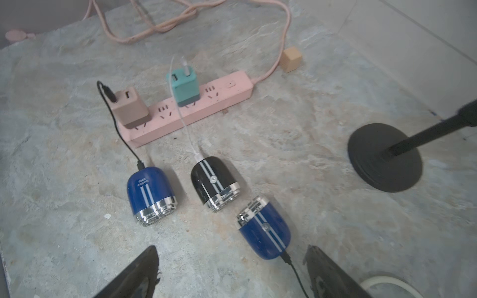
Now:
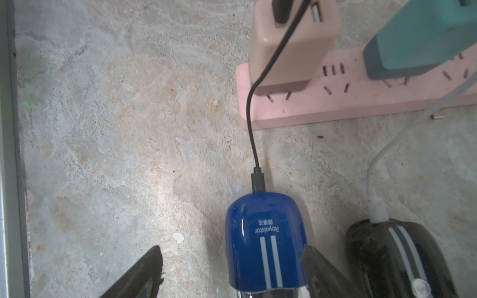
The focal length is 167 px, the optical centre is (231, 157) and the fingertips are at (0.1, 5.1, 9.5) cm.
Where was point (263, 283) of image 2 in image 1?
[145, 205]
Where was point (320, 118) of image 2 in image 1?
[168, 129]
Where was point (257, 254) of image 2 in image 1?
[140, 194]
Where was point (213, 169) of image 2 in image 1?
[121, 173]
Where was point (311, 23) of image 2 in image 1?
[125, 99]
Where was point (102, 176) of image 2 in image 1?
[52, 202]
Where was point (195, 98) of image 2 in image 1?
[104, 142]
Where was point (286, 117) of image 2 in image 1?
[146, 134]
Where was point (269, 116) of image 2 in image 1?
[137, 136]
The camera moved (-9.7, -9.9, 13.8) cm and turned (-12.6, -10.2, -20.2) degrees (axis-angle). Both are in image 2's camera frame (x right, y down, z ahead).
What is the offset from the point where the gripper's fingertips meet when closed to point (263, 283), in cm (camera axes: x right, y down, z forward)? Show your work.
Same point in image 1: (145, 205)
Lens distortion: small
With the camera's turn undone = (145, 205) rotated by (12.6, 10.2, 20.2) degrees = (177, 141)
Disparity in y = 141 − 283 = -142 px
Pixels from centre = 141 − 157 = -16 px
Depth = (focal length × move down − pixels from centre × move ahead) / disparity = (167 × (-9.9) − (-16) × 13.8) / (-142) = (-1653.3 − (-220.8)) / (-142) = -1432.5 / (-142) = 10.1 cm
Right of the camera ≈ 2.0 cm
Down from the camera ≈ 7.0 cm
From the fingertips = (right, down, depth) − fingertips = (2.0, 7.0, 10.1) − (0.1, 5.1, 9.5) = (1.9, 1.9, 0.6) cm
Would closing now pinch that exact spot? no
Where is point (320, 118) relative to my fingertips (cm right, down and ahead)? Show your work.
Same point in image 1: (168, 129)
Lens distortion: small
With the camera's turn undone = (168, 129) rotated by (12.6, 10.2, 20.2) degrees = (216, 76)
Disparity in x = 216 − 320 = -104 px
Pixels from centre = 216 − 231 = -15 px
Depth = (focal length × move right − pixels from centre × move ahead) / disparity = (167 × (-9.7) − (-15) × 13.8) / (-104) = (-1619.9 − (-207)) / (-104) = -1412.9 / (-104) = 13.6 cm
Right of the camera ≈ 7.3 cm
Down from the camera ≈ -3.0 cm
From the fingertips = (right, down, depth) − fingertips = (7.3, -3.0, 13.6) − (0.1, 5.1, 9.5) = (7.2, -8.1, 4.1) cm
Would closing now pinch that exact spot? no
